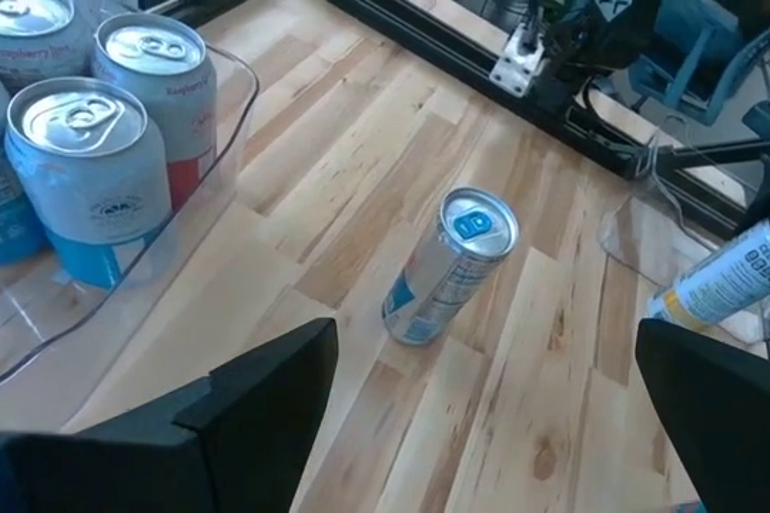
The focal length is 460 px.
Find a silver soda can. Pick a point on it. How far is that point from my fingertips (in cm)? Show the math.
Where the fingertips would meet: pixel (495, 341), depth ≈ 11.0 cm
Silver soda can: pixel (83, 137), depth ≈ 21.8 cm
Ahead = object depth − fingertip depth = 21.8 − 11.0 = 10.8 cm
Right of the fingertips ≈ -18.6 cm
Down from the fingertips ≈ -7.8 cm
Distance = √(ahead² + right² + down²) = √(10.8² + (-18.6)² + (-7.8)²) = 22.9 cm
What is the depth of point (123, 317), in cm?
29.8
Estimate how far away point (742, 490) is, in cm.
7.5
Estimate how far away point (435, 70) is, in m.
0.588
